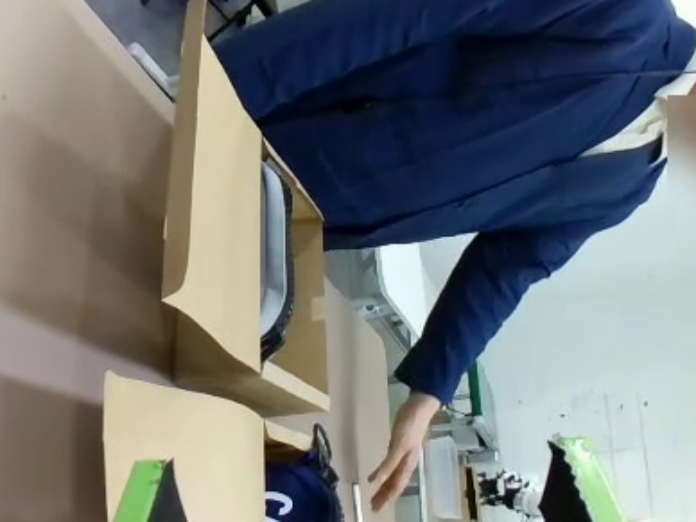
Depth to the spot at (542,357), please. Tell me briefly.
Seen from the camera, the spot at (542,357) lies at a depth of 4002 mm.
Depth to the spot at (126,173), please. Tell me briefly.
Seen from the camera, the spot at (126,173) lies at a depth of 532 mm.
Depth to the spot at (203,164), please. Tell me briefly.
Seen from the camera, the spot at (203,164) lies at a depth of 424 mm.
